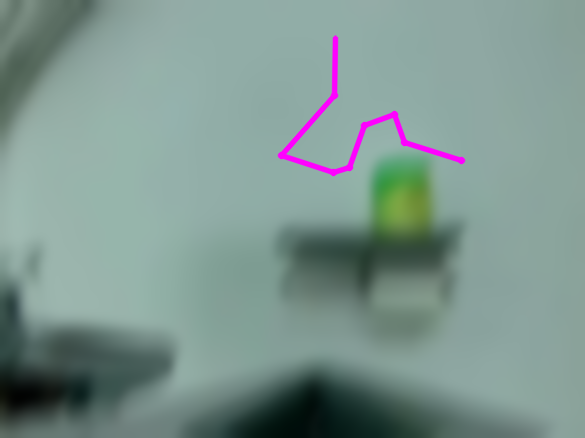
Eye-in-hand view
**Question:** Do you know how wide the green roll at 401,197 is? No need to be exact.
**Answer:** 4 inches

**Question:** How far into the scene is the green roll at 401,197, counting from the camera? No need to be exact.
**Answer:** 13 inches

